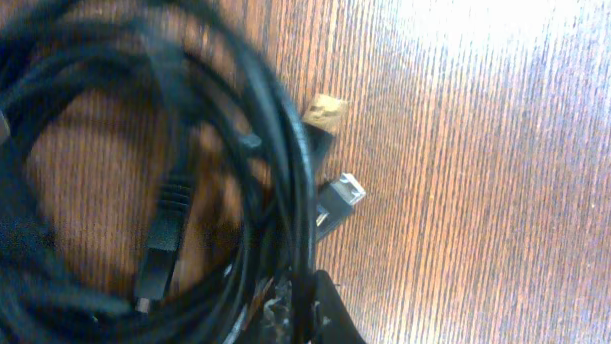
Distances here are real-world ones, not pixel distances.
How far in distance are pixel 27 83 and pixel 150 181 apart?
0.172 ft

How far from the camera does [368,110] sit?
0.123m

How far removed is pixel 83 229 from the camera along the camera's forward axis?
0.399 feet

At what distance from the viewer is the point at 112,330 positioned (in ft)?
0.395

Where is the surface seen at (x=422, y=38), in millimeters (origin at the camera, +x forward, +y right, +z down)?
(123, 45, -51)

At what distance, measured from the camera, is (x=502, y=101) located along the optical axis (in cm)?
12.6

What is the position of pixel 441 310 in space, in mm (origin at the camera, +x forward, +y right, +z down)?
(130, 55, 56)

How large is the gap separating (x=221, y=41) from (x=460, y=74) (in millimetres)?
91

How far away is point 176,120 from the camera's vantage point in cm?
11.6

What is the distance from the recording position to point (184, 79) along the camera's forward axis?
0.116m

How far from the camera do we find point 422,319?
0.129 m

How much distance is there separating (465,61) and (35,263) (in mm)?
178

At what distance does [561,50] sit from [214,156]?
14.1 centimetres

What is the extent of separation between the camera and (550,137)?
0.416ft

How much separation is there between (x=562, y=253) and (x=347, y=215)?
0.092 m

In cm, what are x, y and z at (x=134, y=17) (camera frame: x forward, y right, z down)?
(11.5, -6.1, -5.5)

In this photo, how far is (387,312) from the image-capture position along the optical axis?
128 millimetres

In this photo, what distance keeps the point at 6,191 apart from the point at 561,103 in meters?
0.212
